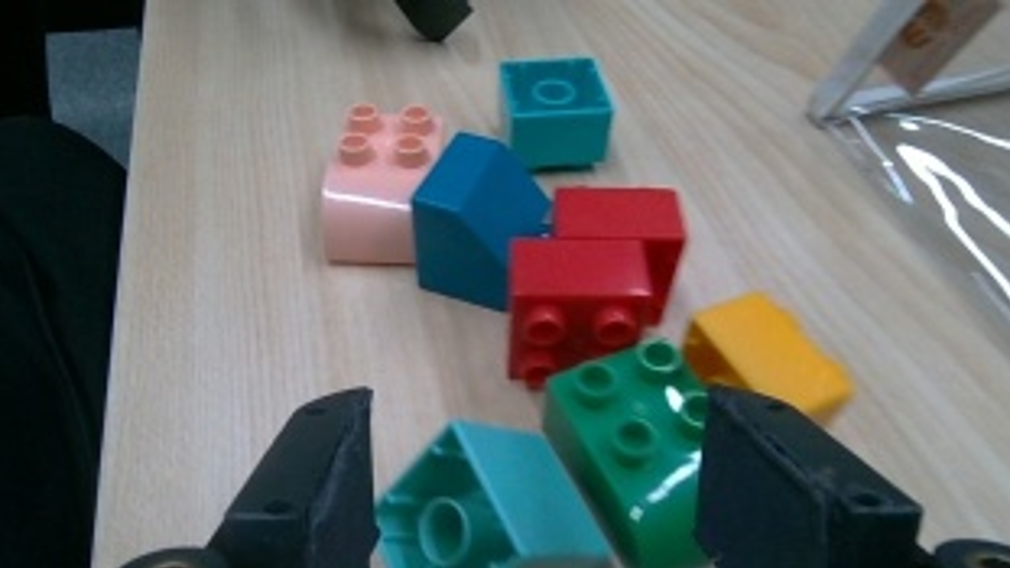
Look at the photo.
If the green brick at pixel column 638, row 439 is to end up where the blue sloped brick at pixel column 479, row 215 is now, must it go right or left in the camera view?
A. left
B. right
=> A
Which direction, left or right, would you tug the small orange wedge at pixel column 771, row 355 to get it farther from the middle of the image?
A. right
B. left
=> A
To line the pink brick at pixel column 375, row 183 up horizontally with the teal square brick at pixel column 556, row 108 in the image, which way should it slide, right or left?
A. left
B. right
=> B
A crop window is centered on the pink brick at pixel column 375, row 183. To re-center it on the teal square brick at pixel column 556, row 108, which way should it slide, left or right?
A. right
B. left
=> A
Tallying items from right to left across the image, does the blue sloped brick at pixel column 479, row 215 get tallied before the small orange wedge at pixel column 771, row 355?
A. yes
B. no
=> B
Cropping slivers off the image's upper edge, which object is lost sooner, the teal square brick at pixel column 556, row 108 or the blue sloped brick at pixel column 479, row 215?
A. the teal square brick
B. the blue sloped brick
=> A
